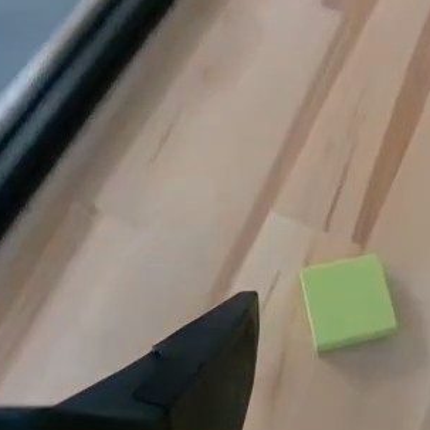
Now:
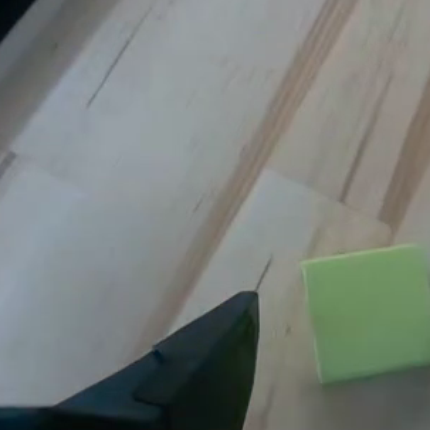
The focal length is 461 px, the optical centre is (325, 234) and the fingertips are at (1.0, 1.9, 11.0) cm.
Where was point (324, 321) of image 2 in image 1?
[317, 308]
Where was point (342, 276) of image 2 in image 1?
[328, 277]
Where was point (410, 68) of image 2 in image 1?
[370, 134]
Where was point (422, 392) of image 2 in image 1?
[386, 355]
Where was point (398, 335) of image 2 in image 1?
[366, 314]
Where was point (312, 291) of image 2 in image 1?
[308, 289]
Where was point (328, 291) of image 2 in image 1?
[319, 288]
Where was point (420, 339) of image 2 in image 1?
[381, 316]
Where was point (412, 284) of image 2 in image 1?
[374, 280]
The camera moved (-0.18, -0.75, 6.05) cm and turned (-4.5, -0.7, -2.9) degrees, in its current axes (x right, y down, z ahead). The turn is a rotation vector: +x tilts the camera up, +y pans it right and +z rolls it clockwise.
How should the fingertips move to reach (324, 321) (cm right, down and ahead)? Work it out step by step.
Same point in image 1: (317, 308)
Lens distortion: small
With the camera's turn undone = (317, 308) rotated by (4.5, 0.7, 2.9) degrees = (320, 271)
Disparity in y = 271 − 321 = -50 px
Pixels from centre = 271 − 234 = 37 px
Depth = (focal length × move down − pixels from centre × move ahead) ÷ disparity = (461 × (-0.75) − 37 × 6.05) ÷ (-50) = (-345.75 − 223.85) ÷ (-50) = -569.6 ÷ (-50) = 11.4 cm
Right of the camera = (x − centre x) × depth ÷ focal length = (324 − 325) × 11.4 ÷ 461 = 0.0 cm
Down from the camera = (y − centre y) × depth ÷ focal length = (321 − 234) × 11.4 ÷ 461 = 2.2 cm
From the fingertips = (right, down, depth) − fingertips = (0.0, 2.2, 11.4) − (1.0, 1.9, 11.0) = (-1.0, 0.3, 0.4) cm
If I closed now, would that point be between the fingertips? yes
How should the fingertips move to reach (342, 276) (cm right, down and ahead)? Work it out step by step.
Same point in image 1: (328, 277)
Lens distortion: small
With the camera's turn undone = (328, 277) rotated by (4.5, 0.7, 2.9) degrees = (332, 241)
Disparity in y = 241 − 276 = -35 px
Pixels from centre = 241 − 234 = 7 px
Depth = (focal length × move down − pixels from centre × move ahead) ÷ disparity = (461 × (-0.75) − 7 × 6.05) ÷ (-35) = (-345.75 − 42.35) ÷ (-35) = -388.1 ÷ (-35) = 11.1 cm
Right of the camera = (x − centre x) × depth ÷ focal length = (342 − 325) × 11.1 ÷ 461 = 0.4 cm
Down from the camera = (y − centre y) × depth ÷ focal length = (276 − 234) × 11.1 ÷ 461 = 1.0 cm
From the fingertips = (right, down, depth) − fingertips = (0.4, 1.0, 11.1) − (1.0, 1.9, 11.0) = (-0.6, -0.9, 0.1) cm
If I closed now, would that point be between the fingertips? yes
